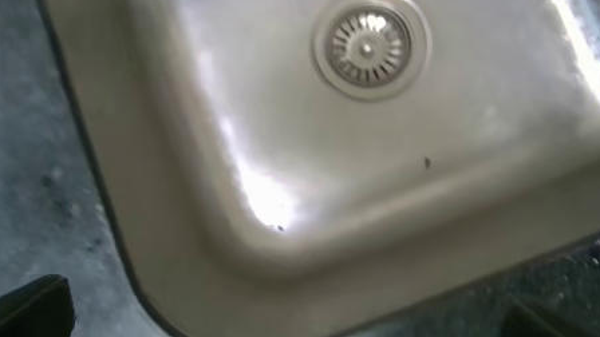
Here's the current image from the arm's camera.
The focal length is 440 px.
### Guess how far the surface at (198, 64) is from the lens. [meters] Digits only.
0.243

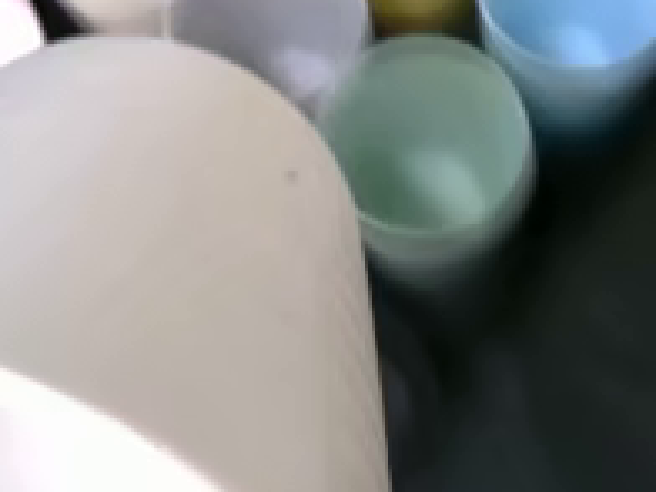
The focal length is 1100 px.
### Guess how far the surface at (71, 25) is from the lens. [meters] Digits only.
0.473

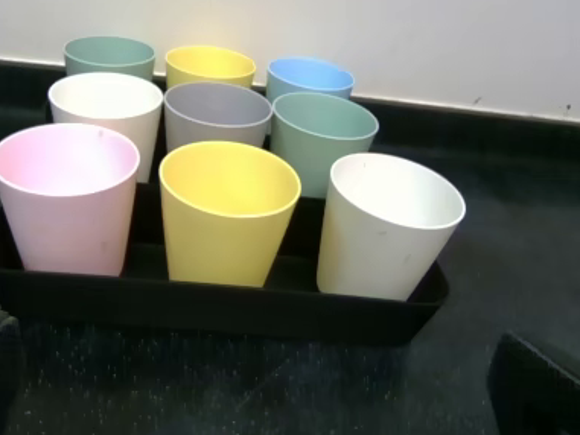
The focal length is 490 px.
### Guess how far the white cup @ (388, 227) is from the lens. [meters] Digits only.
0.266

